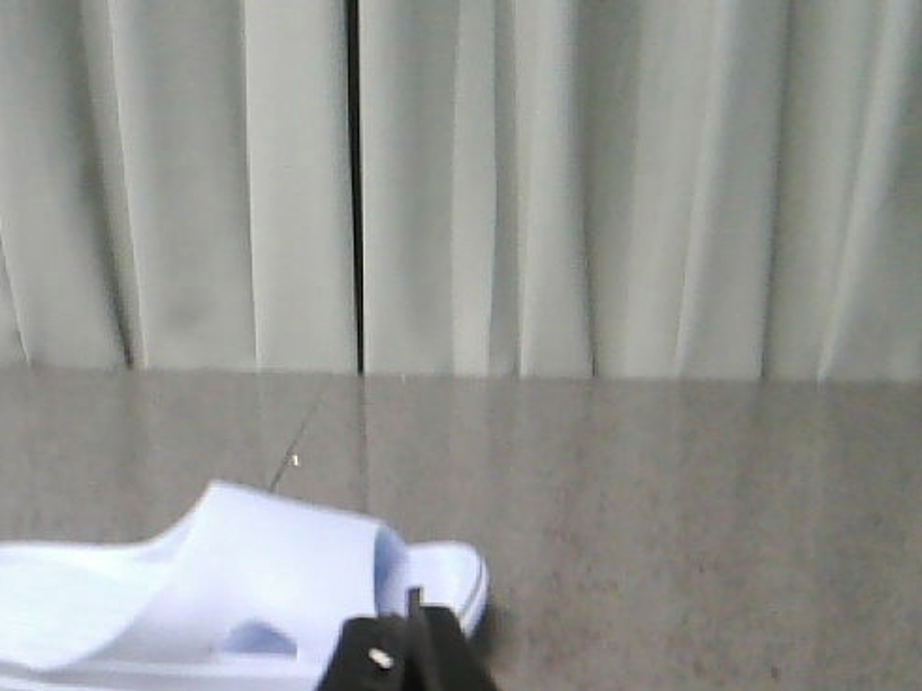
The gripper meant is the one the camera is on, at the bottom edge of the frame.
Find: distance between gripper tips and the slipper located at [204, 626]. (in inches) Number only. 9.0
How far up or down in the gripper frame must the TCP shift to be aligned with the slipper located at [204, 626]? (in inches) down by 4.4
